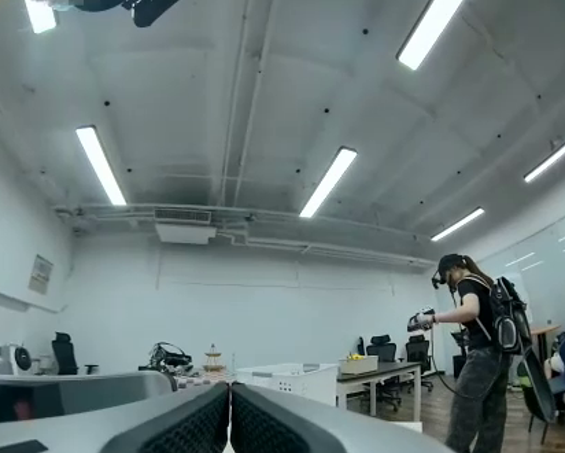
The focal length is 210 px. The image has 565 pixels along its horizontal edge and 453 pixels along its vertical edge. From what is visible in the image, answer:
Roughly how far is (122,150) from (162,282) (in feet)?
6.946

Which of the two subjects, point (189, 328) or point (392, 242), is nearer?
point (189, 328)

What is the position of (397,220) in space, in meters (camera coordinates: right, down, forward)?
(2.733, -0.230, 4.955)

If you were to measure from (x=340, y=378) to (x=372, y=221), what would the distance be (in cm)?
399.2

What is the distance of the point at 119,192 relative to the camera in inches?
80.71

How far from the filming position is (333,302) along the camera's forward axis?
3.881 metres

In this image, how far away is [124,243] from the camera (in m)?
3.020

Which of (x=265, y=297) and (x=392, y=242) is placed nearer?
(x=265, y=297)

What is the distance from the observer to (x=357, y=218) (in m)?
4.805

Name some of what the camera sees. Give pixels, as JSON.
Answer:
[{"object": "basket", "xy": [294, 375]}]

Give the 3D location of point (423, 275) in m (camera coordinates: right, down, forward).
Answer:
(3.839, 1.106, 5.233)

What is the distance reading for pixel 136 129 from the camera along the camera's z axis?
2.094m

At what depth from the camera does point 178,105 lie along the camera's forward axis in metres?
2.057

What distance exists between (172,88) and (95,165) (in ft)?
3.727

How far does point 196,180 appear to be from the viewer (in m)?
3.025

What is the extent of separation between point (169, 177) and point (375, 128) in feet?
9.819

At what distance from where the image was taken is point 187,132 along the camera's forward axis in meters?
2.356
